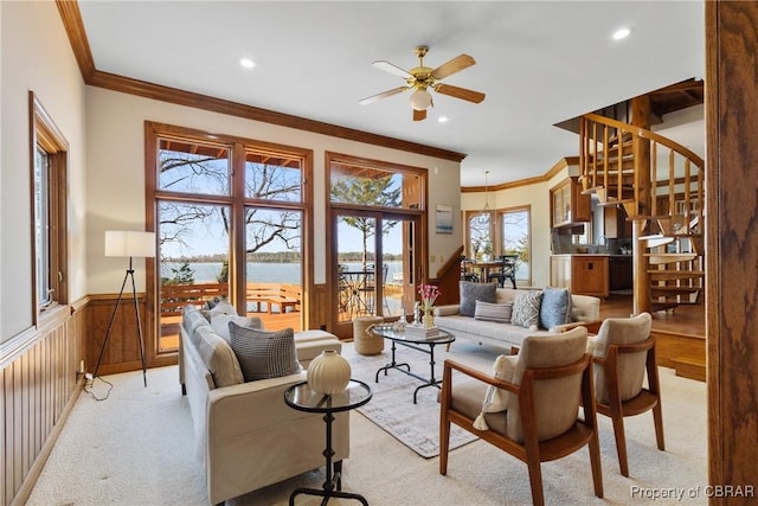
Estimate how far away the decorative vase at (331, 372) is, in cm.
174.3
